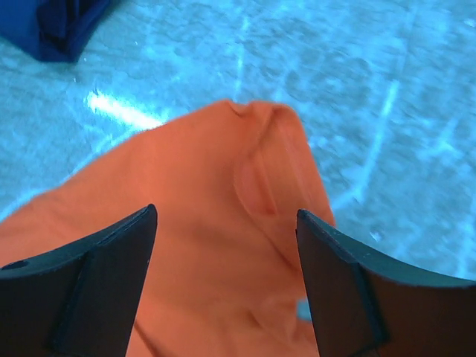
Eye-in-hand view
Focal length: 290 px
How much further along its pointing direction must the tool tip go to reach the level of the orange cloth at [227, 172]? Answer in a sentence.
In the gripper's forward direction, the gap from the tips to the orange cloth at [227, 172] measures 63 mm.
